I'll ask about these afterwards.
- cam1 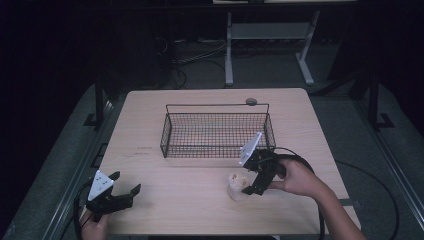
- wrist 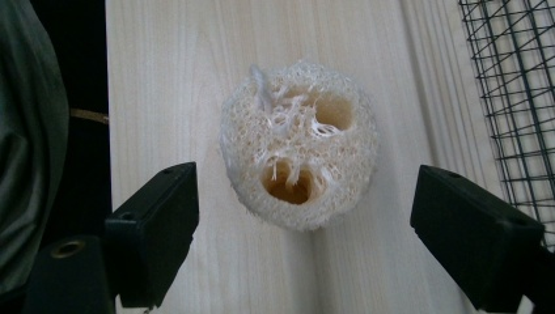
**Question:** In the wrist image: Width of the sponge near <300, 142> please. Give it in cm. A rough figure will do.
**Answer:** 6 cm

